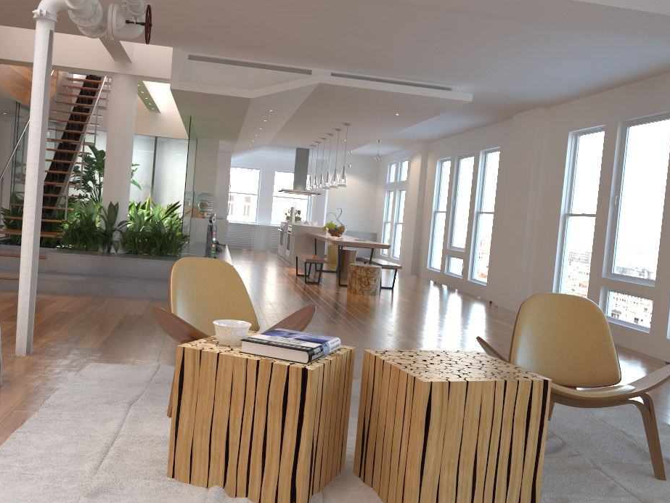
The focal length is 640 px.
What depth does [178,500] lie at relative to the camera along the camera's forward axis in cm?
228

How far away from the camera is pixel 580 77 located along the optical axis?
6.66 m

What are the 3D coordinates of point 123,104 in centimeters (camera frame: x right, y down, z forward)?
(-261, -181, 786)

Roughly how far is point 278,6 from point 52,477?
402cm

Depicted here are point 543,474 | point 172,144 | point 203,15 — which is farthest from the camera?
point 172,144

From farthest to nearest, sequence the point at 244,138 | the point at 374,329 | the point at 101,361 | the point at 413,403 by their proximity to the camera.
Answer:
the point at 244,138, the point at 374,329, the point at 101,361, the point at 413,403

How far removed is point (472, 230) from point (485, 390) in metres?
8.49

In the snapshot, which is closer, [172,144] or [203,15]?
[203,15]

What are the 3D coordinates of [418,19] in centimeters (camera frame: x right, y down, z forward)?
(68, -188, 521)

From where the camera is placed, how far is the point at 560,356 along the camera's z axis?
344 centimetres

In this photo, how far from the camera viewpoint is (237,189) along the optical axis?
16989mm

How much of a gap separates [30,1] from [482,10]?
12.8ft

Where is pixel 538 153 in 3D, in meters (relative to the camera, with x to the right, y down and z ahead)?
(2.67, -1.29, 8.49)

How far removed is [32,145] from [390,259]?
11.7 meters

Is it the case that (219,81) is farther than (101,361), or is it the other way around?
(219,81)

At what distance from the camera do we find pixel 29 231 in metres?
3.99

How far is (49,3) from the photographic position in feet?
12.9

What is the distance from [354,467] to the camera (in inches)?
105

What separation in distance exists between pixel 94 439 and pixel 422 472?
1.43 metres

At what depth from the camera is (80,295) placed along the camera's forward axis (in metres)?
6.68

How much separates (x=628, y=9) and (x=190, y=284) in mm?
3441

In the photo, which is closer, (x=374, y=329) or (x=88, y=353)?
(x=88, y=353)

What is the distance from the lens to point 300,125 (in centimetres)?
1070
